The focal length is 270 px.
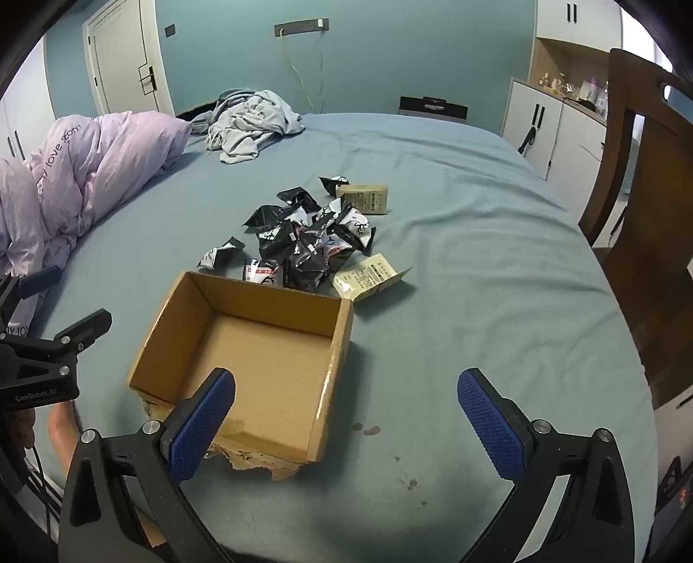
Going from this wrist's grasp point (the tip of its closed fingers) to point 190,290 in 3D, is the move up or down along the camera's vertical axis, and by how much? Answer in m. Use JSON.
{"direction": "up", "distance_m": 0.040}

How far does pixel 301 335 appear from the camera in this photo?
280mm

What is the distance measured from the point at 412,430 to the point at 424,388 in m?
0.044

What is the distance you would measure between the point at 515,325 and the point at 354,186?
0.295m

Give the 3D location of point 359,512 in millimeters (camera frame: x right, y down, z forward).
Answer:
(11, 192, 177)

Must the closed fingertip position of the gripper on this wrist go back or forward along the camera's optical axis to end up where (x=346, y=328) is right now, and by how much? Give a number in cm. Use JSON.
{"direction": "forward", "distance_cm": 8.0}

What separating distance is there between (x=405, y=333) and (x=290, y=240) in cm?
16.8

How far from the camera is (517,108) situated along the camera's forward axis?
1130 mm

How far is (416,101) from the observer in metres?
1.268

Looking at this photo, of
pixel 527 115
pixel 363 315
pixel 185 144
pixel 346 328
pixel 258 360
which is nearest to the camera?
pixel 346 328

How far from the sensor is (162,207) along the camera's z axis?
46.9 cm

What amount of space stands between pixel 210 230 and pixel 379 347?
0.333 m

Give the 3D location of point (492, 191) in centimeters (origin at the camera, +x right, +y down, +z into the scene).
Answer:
(29.3, -20.6, 45.0)

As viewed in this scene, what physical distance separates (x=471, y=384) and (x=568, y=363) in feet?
0.895

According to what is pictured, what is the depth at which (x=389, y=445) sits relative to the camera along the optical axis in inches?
8.46

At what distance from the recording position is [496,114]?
1.289 m

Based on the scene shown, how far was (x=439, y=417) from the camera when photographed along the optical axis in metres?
0.225

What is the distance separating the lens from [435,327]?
0.928 ft

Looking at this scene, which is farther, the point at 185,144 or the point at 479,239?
the point at 185,144

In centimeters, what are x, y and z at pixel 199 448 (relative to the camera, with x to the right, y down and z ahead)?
(-5.1, 5.3, 7.0)

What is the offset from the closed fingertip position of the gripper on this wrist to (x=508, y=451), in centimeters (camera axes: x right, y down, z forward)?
(4.9, 1.2, -6.8)

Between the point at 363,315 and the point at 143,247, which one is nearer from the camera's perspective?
the point at 363,315

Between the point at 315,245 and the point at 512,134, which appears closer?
the point at 315,245

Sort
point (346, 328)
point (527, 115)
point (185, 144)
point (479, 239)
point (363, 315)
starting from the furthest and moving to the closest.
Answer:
point (527, 115) > point (185, 144) > point (479, 239) > point (363, 315) > point (346, 328)

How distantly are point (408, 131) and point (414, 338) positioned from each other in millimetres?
637

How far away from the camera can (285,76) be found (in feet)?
4.161

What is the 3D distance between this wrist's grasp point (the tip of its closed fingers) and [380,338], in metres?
0.154
